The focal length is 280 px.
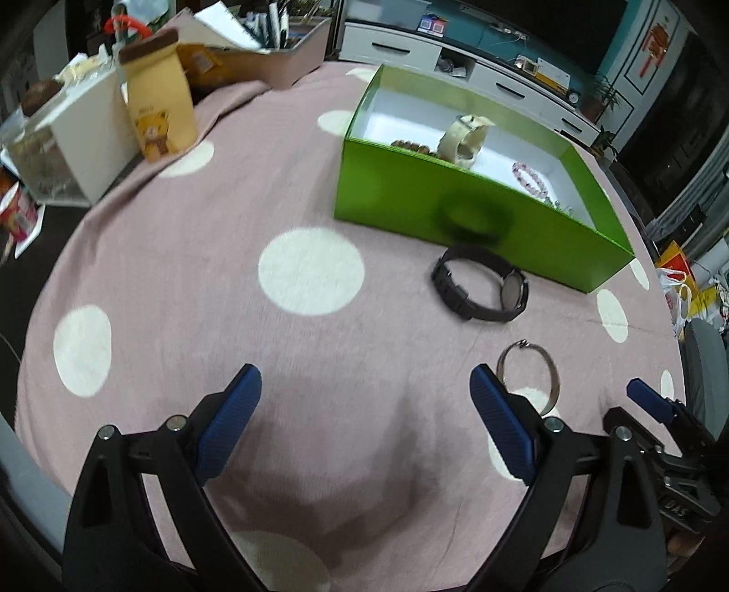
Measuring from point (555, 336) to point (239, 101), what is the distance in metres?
0.425

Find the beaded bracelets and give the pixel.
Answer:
(410, 146)

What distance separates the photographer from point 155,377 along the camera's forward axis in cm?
12.8

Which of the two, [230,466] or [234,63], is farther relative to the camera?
[234,63]

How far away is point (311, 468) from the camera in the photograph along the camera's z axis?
0.126 m

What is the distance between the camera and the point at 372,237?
207 mm

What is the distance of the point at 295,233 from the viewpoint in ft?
0.644

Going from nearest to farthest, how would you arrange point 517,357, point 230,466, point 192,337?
point 230,466 < point 192,337 < point 517,357

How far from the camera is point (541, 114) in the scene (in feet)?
4.648

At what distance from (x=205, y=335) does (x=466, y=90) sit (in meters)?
0.356

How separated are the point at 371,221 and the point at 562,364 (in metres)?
0.197

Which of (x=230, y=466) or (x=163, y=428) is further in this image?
(x=230, y=466)

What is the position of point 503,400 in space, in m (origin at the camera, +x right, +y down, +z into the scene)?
(0.048, 0.038, 0.083)

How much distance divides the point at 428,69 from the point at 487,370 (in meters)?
1.896

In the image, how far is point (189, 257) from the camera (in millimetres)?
171

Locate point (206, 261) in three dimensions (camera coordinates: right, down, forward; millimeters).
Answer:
(-110, -19, 172)

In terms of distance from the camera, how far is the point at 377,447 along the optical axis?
0.138 m

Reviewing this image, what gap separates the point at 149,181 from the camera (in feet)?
0.645
